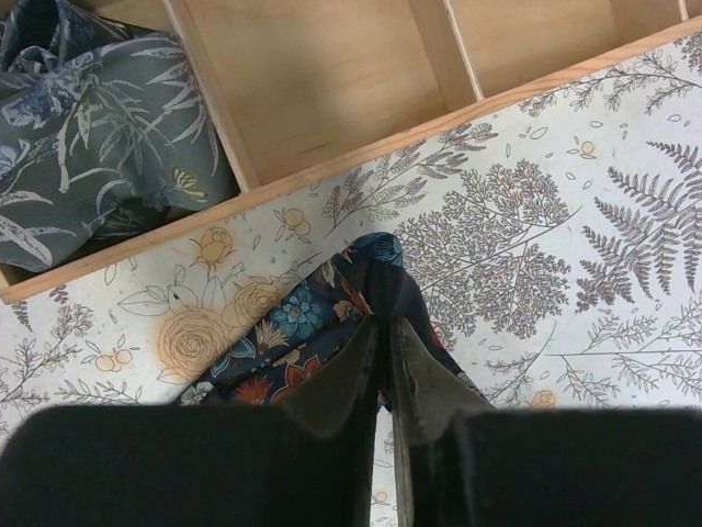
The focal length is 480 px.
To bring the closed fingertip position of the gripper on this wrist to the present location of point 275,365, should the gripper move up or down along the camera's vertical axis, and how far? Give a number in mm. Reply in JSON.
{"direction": "down", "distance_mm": 36}

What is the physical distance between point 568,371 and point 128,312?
26.2 cm

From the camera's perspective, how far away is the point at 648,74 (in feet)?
0.870

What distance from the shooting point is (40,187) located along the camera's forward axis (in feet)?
0.625

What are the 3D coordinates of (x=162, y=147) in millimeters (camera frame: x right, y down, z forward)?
(-73, -45, 192)

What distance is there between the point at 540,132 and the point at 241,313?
0.650 ft

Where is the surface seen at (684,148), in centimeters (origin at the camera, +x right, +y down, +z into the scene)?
(20.5, -7.1, 27.4)

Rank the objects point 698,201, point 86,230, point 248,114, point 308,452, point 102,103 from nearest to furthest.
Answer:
1. point 308,452
2. point 102,103
3. point 86,230
4. point 248,114
5. point 698,201

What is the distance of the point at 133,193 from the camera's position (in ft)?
0.719

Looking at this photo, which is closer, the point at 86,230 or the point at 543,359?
the point at 86,230

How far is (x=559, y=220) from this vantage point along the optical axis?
0.275 meters

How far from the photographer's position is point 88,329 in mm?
263

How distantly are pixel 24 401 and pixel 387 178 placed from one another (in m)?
0.230

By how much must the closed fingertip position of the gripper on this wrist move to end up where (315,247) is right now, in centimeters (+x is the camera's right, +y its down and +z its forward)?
(-3.0, -2.9, 11.7)

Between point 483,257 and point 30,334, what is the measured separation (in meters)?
0.250

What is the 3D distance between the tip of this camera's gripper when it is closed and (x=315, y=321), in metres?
0.119

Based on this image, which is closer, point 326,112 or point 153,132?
point 153,132

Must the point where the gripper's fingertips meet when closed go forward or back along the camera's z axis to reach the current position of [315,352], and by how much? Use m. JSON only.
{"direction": "forward", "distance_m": 0.116}

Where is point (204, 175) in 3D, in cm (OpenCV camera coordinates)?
(-6.0, -3.7, 20.2)

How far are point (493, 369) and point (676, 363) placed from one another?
5.09 inches

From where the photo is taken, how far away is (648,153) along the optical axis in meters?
0.273

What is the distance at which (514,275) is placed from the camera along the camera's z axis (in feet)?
0.912

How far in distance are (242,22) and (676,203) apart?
272mm

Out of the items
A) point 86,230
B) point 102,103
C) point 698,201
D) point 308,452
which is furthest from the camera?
point 698,201

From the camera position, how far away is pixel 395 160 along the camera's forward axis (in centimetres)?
26.2

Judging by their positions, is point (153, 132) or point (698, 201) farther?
point (698, 201)

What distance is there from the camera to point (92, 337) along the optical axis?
264 millimetres
